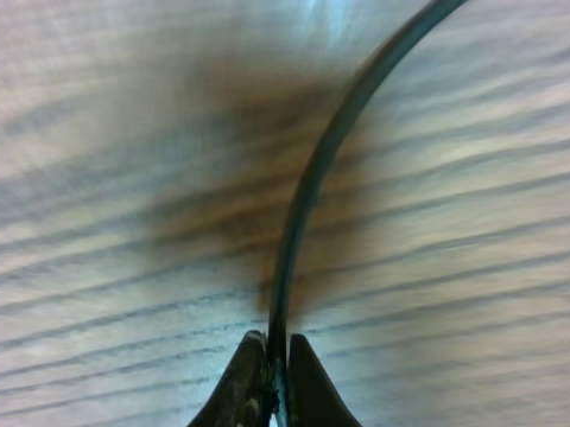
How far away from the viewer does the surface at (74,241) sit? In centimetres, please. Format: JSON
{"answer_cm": 10.1}
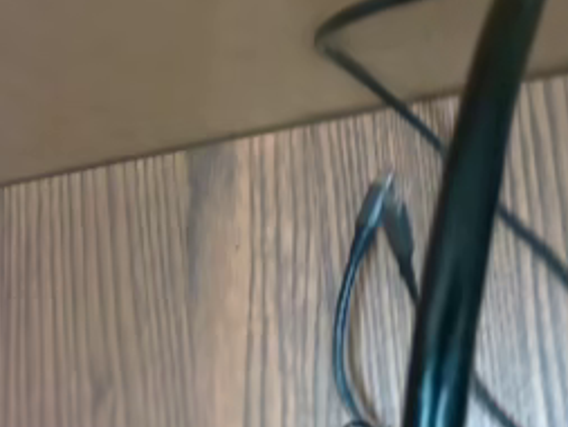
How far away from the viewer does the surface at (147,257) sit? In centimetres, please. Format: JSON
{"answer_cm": 39.5}
